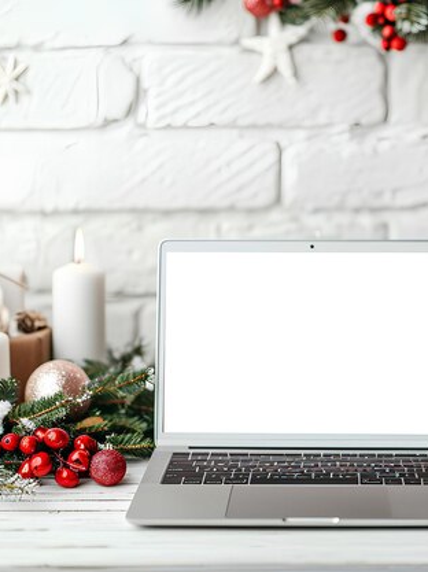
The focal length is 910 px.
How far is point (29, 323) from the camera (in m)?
1.250
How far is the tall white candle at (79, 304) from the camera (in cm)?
123.6
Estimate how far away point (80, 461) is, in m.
1.003
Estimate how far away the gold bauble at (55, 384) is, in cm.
111.3
